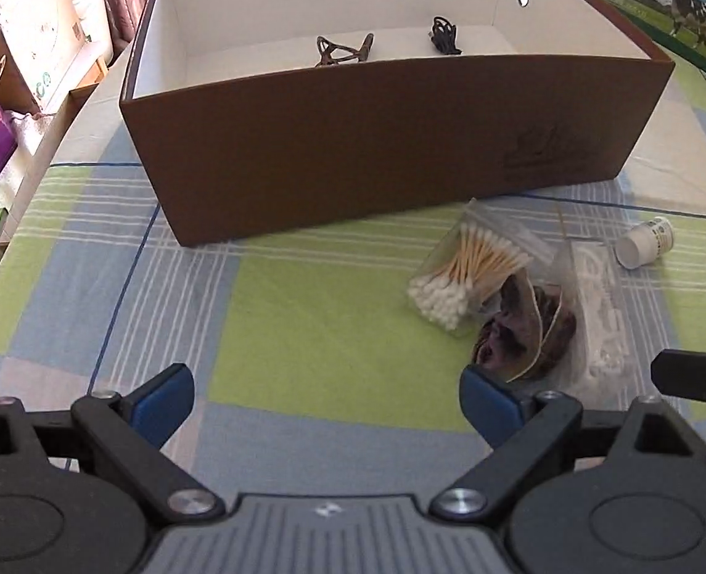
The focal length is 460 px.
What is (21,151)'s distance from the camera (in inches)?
29.23

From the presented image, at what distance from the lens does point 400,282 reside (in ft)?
0.915

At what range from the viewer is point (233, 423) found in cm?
22.9

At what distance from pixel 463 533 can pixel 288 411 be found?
188 millimetres

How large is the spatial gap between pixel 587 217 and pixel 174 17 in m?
0.390

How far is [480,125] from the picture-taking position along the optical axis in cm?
24.9

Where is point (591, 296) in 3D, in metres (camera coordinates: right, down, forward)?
(0.122, 0.006, 0.212)

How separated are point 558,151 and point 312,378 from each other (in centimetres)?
22.0

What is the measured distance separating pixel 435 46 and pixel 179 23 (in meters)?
0.254

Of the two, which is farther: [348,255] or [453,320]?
[348,255]

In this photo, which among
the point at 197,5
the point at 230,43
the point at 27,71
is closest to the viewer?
the point at 197,5

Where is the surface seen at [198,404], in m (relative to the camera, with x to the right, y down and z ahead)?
(-0.083, 0.064, 0.233)

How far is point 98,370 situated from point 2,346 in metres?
0.084

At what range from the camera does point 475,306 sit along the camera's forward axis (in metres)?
0.247

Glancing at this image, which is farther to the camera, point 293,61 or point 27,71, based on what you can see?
point 27,71

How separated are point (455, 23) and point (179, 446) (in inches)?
18.85

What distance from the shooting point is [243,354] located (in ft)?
0.823

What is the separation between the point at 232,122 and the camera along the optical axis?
209 millimetres

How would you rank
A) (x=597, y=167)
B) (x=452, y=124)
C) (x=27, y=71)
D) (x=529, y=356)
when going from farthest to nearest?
(x=27, y=71)
(x=597, y=167)
(x=452, y=124)
(x=529, y=356)

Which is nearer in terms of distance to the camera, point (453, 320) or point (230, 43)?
point (453, 320)

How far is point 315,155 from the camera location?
0.242m

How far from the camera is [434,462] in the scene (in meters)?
0.221

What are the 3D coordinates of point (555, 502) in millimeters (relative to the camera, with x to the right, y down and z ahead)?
(30, 32, 58)
